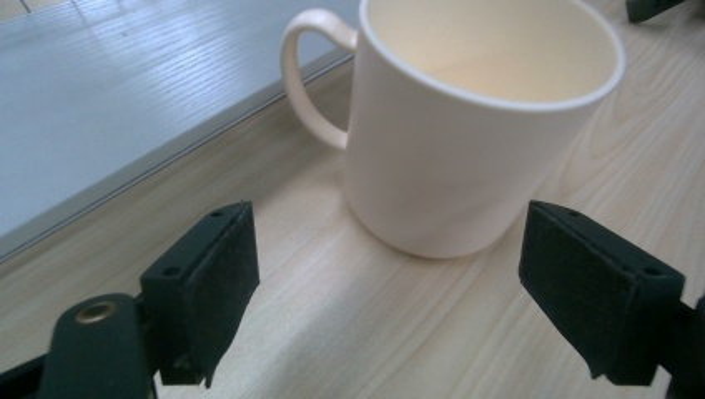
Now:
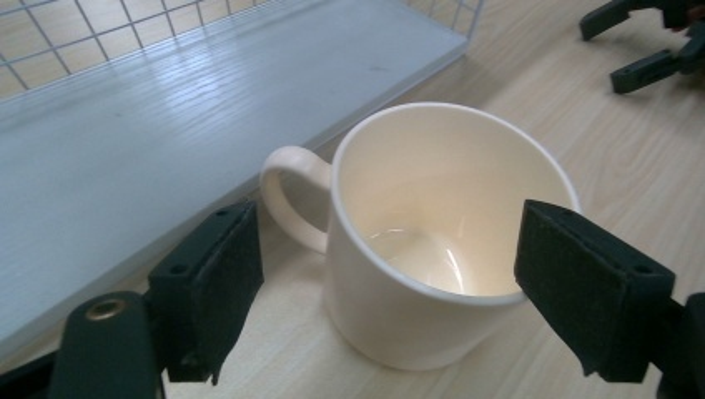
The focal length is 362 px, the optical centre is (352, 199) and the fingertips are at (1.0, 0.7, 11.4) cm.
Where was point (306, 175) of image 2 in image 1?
[329, 33]
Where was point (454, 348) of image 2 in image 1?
[486, 227]
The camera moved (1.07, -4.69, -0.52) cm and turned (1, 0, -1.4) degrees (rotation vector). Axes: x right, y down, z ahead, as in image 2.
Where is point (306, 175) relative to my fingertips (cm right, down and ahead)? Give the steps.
Same point in image 1: (329, 33)
Lens distortion: small
Without the rotation = (329, 33) rotated by (-1, 0, 1.4) degrees = (333, 40)
Shift in y = 40 - 175 = -135 px
Pixels from centre = 40 - 199 = -159 px
Depth = (focal length * move down - pixels from centre * move ahead) / shift = (362 * (-4.69) - (-159) * (-0.52)) / (-135) = (-1697.78 - 82.68) / (-135) = -1780.46 / (-135) = 13.2 cm
Right of the camera = (x - centre x) * depth / focal length = (306 - 352) * 13.2 / 362 = -1.7 cm
Down from the camera = (y - centre y) * depth / focal length = (175 - 199) * 13.2 / 362 = -0.9 cm
Offset = (right, down, depth) - fingertips = (-1.7, -0.9, 13.2) - (1.0, 0.7, 11.4) = (-2.7, -1.6, 1.8) cm
Is that point where the fingertips would close? no
